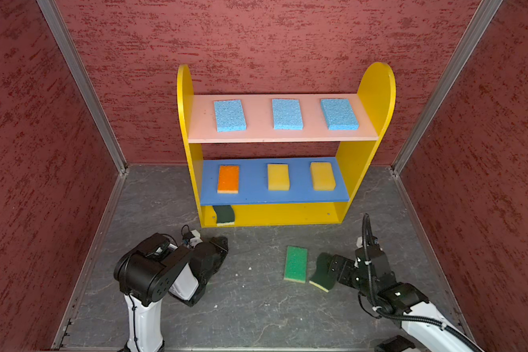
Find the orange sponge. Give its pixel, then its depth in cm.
(229, 176), 98.5 cm
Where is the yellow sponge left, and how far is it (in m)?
(278, 175), 0.975 m
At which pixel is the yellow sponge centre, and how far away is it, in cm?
(322, 175), 98.4 cm
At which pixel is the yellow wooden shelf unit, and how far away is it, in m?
(275, 159), 1.031 m
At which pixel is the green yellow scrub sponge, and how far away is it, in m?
(296, 269), 0.926 m
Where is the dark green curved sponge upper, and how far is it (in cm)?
(324, 278), 91.7 cm
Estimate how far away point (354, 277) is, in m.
0.728
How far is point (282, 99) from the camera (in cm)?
81.4
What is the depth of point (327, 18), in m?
0.812
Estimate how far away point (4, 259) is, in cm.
67.5
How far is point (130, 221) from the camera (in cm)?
106.9
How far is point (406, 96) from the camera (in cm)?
101.4
